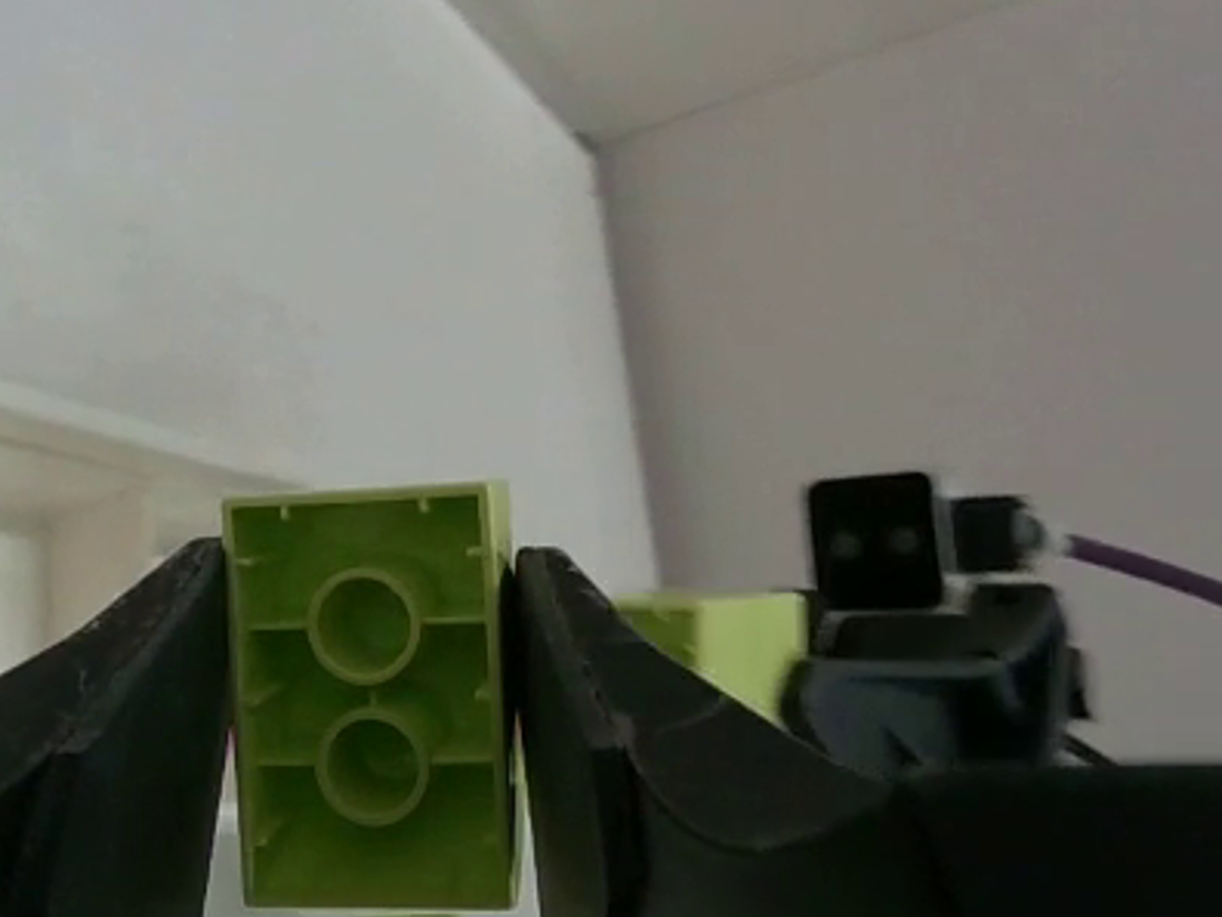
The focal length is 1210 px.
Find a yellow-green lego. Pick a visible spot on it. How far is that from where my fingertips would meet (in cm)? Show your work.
Where the fingertips would meet: pixel (394, 569), depth ≈ 14.9 cm
Yellow-green lego: pixel (368, 693), depth ≈ 13.6 cm
Forward = object depth − fingertip depth = 13.6 − 14.9 = -1.3 cm
Right of the fingertips ≈ -0.2 cm
Down from the fingertips ≈ 1.3 cm
Distance = √(forward² + right² + down²) = √((-1.3)² + (-0.2)² + 1.3²) = 1.8 cm
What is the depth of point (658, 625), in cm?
19.5
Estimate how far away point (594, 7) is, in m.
0.799
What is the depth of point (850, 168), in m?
0.868
